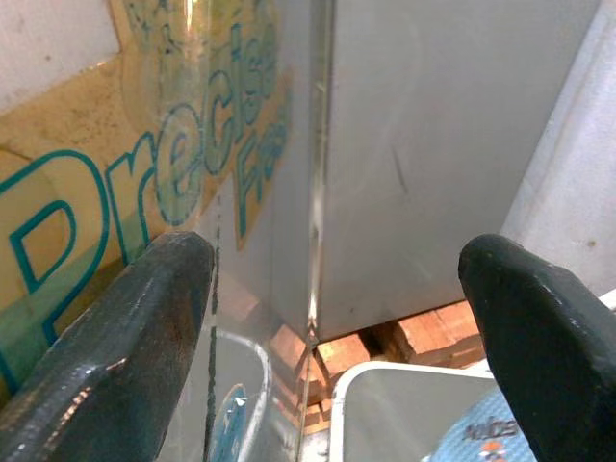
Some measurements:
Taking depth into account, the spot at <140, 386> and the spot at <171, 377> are 0.5 inches apart.
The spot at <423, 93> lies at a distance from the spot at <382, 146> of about 3.4 inches.
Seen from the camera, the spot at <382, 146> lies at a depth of 21.4 inches.
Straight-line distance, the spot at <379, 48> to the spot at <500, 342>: 17.2 inches.
